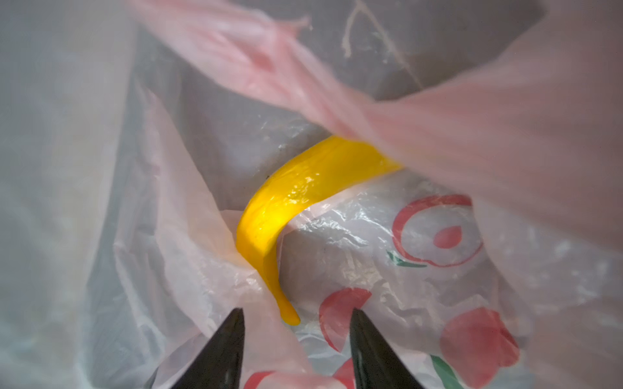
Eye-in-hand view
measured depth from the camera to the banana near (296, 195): 12.5cm
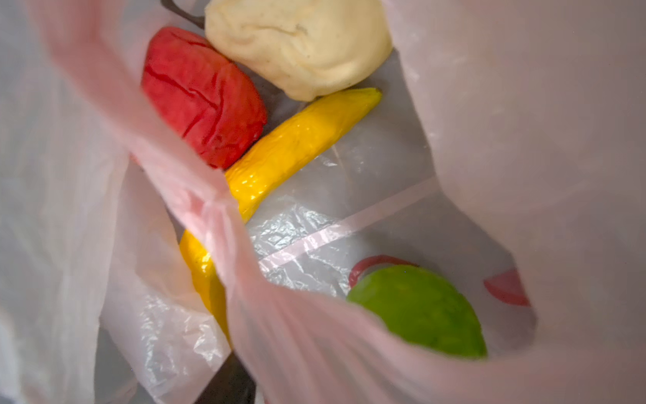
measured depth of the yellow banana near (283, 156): 14.5cm
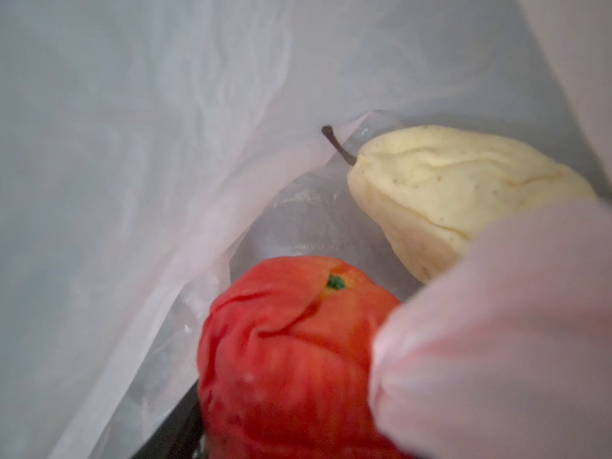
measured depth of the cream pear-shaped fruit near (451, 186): 9.5cm
